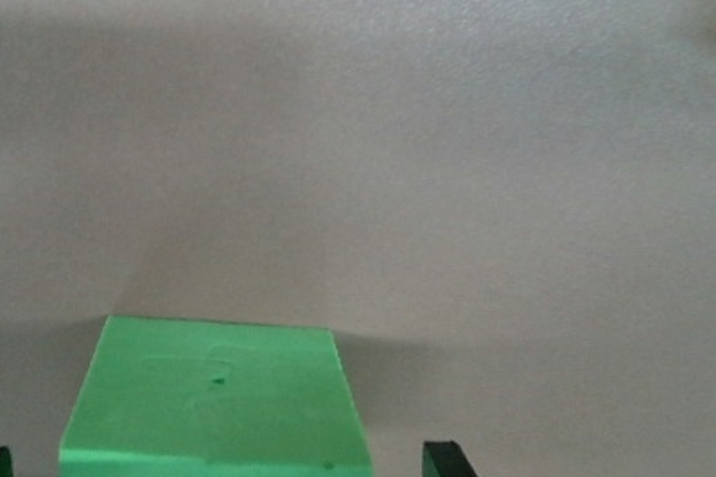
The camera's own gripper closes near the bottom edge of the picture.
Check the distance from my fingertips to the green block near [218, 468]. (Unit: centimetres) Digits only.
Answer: 3.6
